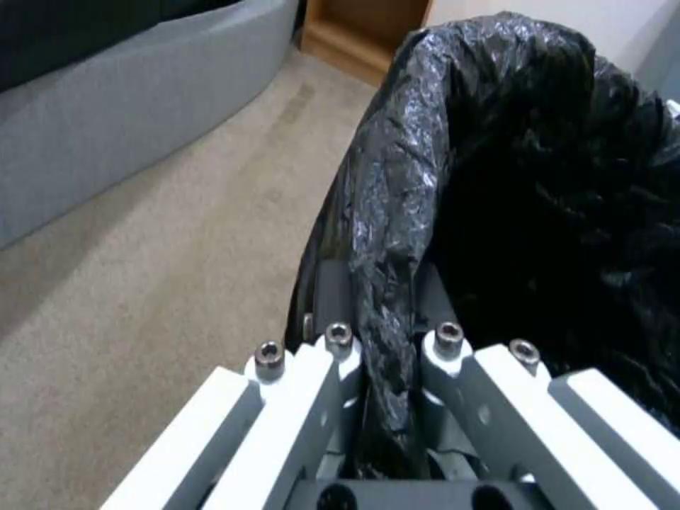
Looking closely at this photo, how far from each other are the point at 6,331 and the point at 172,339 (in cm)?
18.8

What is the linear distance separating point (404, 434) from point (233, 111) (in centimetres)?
85.7

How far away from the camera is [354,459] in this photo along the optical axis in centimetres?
9.3

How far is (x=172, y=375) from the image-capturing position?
0.455m

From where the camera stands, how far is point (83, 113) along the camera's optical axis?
1.627 ft

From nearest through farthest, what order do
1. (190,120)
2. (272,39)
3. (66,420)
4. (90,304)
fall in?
(66,420) → (90,304) → (190,120) → (272,39)

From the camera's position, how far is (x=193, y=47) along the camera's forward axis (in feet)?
2.131

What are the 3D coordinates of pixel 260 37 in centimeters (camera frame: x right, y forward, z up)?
(-19.6, 84.6, 40.2)

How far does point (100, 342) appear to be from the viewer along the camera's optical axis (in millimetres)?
448

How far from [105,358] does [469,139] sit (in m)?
0.478

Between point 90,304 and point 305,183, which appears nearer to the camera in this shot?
point 90,304

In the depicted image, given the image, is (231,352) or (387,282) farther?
(231,352)

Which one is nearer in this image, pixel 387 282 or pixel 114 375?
pixel 387 282

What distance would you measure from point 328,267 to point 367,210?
0.061 feet

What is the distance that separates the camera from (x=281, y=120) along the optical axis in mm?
918

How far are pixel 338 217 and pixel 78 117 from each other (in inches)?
21.36

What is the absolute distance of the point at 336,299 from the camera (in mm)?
103

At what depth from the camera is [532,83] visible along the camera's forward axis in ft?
0.508

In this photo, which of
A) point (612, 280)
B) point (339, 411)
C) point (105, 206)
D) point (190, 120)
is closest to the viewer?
point (339, 411)

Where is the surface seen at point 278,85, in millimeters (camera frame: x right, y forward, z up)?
(-184, 1027, 379)

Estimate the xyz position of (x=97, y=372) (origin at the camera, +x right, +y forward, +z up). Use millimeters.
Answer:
(-304, 427, -110)

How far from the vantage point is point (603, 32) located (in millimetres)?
1304

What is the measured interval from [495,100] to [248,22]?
0.773 m
